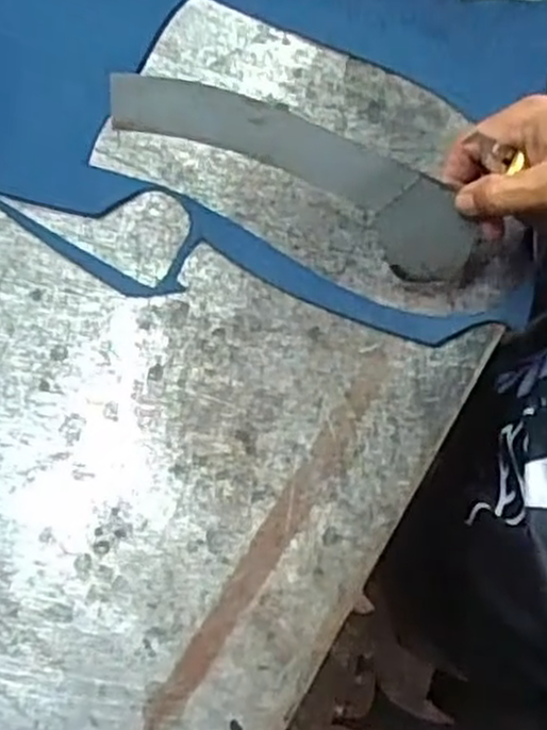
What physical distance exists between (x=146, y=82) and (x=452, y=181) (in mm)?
181

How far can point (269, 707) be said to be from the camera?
446mm

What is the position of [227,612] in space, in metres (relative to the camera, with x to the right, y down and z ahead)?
(-0.023, 0.124, 0.456)

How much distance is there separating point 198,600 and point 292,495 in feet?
0.234

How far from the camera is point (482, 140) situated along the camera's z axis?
0.434 meters

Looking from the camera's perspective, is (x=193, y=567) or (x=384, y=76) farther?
(x=384, y=76)

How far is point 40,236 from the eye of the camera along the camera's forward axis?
0.516 meters

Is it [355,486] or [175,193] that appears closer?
[355,486]

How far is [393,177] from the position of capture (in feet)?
1.523

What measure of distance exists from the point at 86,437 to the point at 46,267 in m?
0.108

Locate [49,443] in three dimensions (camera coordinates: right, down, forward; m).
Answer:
(-0.124, 0.041, 0.483)

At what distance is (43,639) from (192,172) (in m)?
0.276

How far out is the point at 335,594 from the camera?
18.08 inches

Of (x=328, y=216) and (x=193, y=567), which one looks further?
(x=328, y=216)

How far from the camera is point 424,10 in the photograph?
21.91 inches

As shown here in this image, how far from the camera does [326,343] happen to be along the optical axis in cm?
50.0

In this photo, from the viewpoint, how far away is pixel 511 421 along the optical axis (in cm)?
51.7

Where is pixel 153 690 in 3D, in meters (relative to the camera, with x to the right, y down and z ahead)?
(-0.058, 0.157, 0.448)

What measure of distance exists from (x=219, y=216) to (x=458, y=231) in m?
0.148

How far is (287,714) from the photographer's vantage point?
445 millimetres

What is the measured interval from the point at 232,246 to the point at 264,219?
0.087 feet
